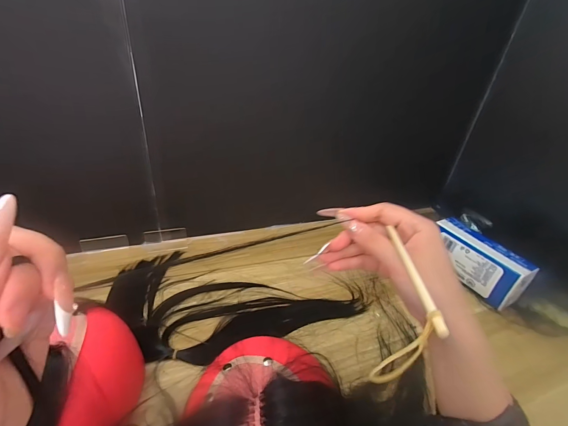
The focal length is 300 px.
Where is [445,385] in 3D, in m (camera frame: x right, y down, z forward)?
(0.146, 0.157, 0.264)

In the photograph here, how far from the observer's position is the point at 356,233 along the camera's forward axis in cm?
27.9

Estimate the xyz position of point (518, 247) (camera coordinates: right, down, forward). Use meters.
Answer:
(0.533, 0.081, 0.691)

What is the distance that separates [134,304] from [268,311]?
220 millimetres

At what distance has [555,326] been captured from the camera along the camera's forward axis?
0.516 meters

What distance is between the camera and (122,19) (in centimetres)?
61.0

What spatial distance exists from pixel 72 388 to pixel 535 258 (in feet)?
2.798

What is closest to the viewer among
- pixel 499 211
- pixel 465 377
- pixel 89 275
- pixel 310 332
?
pixel 465 377

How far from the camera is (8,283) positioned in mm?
121

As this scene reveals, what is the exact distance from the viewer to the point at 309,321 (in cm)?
48.5

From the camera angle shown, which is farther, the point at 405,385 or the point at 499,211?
the point at 499,211

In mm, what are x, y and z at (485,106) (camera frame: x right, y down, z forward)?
(488, -255, 758)

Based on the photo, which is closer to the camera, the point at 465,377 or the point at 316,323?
the point at 465,377

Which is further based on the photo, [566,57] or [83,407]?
[566,57]

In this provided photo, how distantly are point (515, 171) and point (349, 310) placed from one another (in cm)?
47.2

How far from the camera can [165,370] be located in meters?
0.385

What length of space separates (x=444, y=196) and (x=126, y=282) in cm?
84.3

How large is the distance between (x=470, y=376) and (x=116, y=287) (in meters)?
0.513

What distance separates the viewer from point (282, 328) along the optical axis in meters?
0.471

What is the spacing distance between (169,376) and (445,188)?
835 mm

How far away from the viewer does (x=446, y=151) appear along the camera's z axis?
0.870 metres

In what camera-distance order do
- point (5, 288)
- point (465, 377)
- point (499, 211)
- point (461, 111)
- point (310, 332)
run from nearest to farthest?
point (5, 288) < point (465, 377) < point (310, 332) < point (499, 211) < point (461, 111)

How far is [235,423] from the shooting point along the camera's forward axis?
0.800 feet
